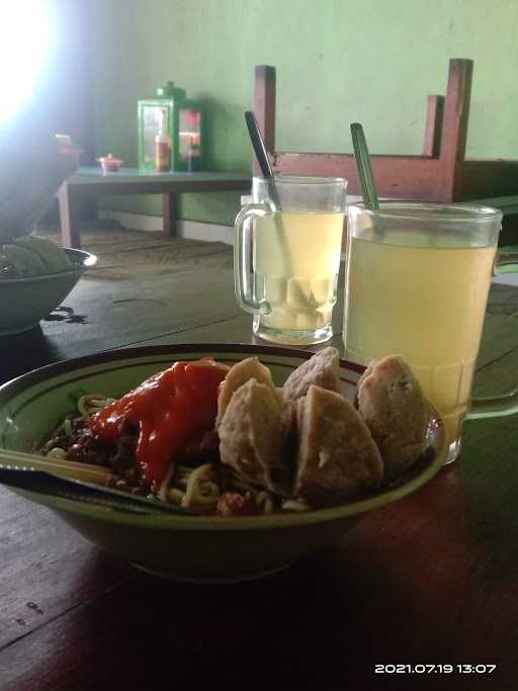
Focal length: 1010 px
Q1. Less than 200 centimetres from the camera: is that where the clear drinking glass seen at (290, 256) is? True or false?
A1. true

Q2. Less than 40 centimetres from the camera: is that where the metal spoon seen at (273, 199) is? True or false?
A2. false

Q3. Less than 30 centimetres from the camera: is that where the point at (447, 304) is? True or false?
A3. false

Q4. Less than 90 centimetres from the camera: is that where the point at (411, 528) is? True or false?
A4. true

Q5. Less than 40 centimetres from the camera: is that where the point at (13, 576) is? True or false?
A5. false

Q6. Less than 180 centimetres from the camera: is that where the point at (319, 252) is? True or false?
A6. true

